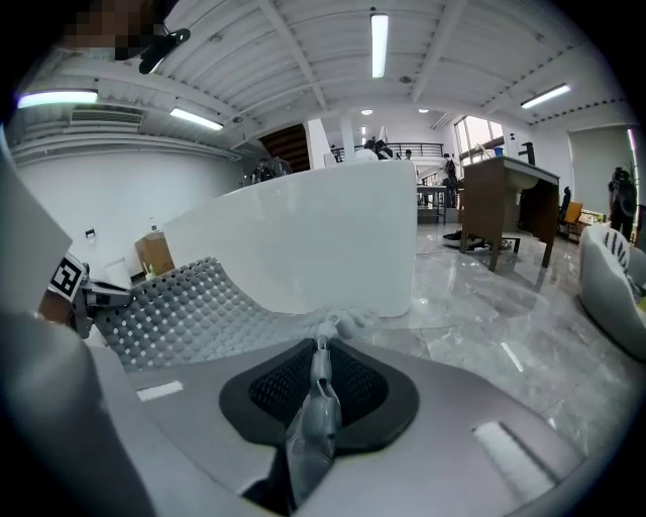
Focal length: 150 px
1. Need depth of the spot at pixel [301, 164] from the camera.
4.20 m
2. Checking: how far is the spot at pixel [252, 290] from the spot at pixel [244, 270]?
0.10 m
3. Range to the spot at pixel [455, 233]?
1.26 m
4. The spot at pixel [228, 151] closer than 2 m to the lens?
no
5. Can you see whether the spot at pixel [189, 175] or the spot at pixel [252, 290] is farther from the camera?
the spot at pixel [189, 175]
